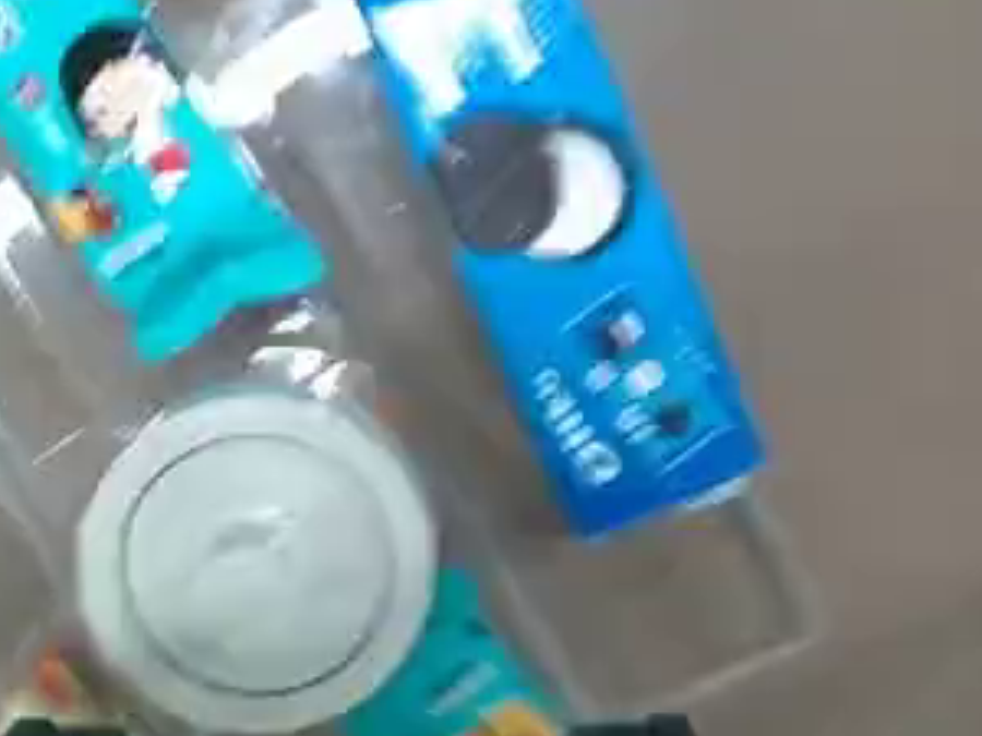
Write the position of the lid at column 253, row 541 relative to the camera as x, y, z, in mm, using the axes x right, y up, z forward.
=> [-40, -40, 278]
